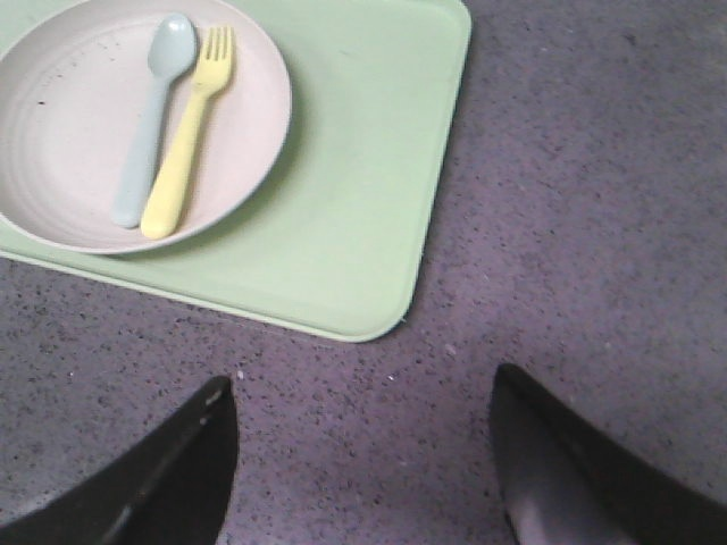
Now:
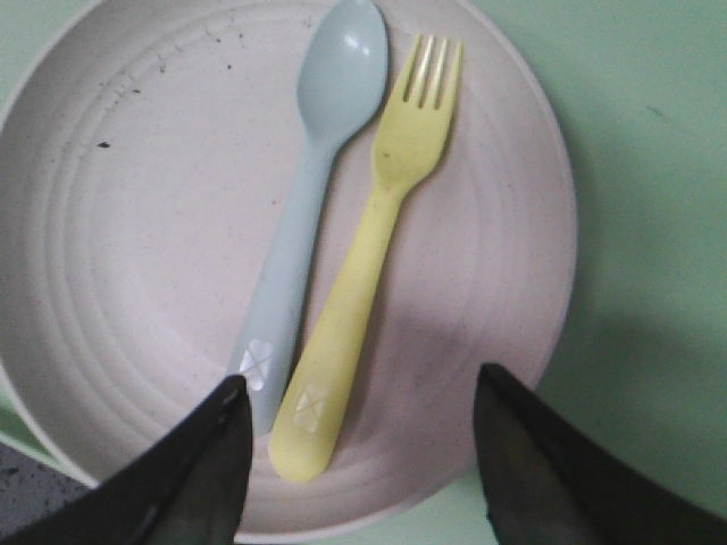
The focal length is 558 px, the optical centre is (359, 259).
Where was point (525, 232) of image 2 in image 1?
[272, 101]
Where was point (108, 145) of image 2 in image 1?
[44, 103]
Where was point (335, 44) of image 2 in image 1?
[166, 36]
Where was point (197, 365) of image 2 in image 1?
[97, 200]
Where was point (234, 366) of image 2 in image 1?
[118, 192]
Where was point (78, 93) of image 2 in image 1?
[26, 76]
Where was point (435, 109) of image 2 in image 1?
[223, 60]
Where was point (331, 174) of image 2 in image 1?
[170, 98]
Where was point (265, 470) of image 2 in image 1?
[138, 239]
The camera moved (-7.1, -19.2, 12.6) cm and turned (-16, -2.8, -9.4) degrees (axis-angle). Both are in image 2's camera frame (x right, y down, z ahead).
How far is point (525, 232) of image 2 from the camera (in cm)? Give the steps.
Match in image 1: (272, 101)
Lens distortion: small
Corrected for the turn = (272, 101) rotated by (16, 2.8, 9.4) degrees = (334, -97)
Shift in y = -97 - 232 = -329 px
Pixels from centre = -97 - 259 = -356 px
Depth = (focal length * move down - pixels from centre * move ahead) / shift = (558 * (-19.2) - (-356) * 12.6) / (-329) = (-10713.6 - (-4485.6)) / (-329) = -6228 / (-329) = 18.9 cm
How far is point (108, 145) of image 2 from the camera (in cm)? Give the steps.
Match in image 1: (44, 103)
Lens distortion: small
Corrected for the turn = (44, 103) rotated by (16, 2.8, 9.4) degrees = (84, -133)
Shift in y = -133 - 145 = -278 px
Pixels from centre = -133 - 259 = -392 px
Depth = (focal length * move down - pixels from centre * move ahead) / shift = (558 * (-19.2) - (-392) * 12.6) / (-278) = (-10713.6 - (-4939.2)) / (-278) = -5774.4 / (-278) = 20.8 cm
